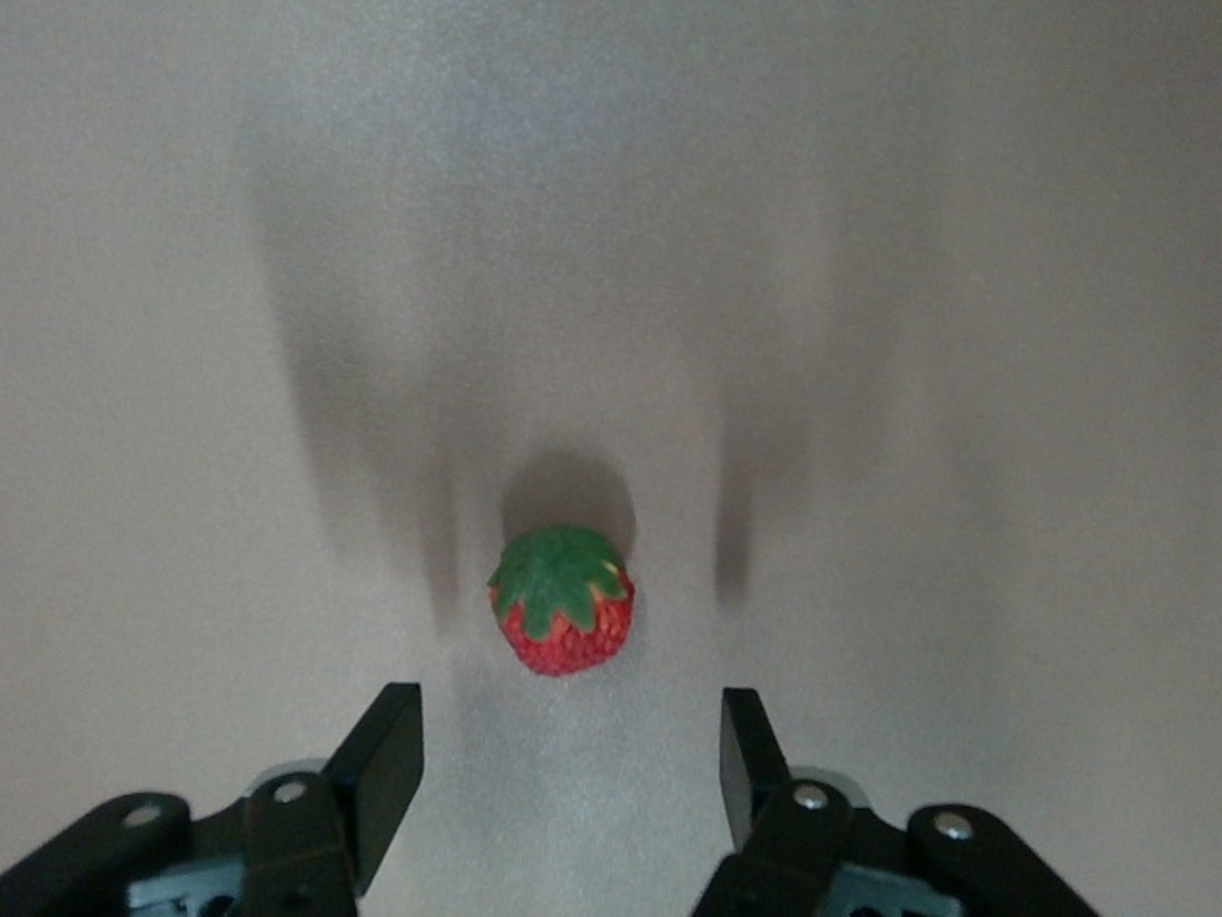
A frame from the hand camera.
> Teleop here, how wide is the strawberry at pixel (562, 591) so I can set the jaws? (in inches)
1.2 in
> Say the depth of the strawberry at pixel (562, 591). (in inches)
6.0 in
